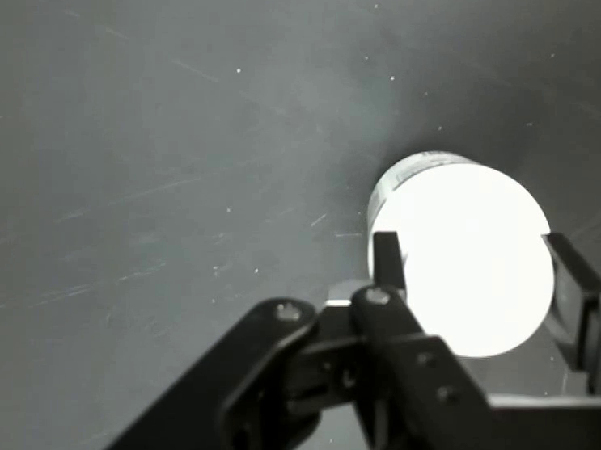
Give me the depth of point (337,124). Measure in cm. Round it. around 25 cm
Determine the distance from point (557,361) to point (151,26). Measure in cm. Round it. around 23 cm
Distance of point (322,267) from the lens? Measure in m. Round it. around 0.27 m
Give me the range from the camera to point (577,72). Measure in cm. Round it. around 23 cm
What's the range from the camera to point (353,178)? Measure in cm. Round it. around 26 cm
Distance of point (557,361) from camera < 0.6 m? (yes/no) yes
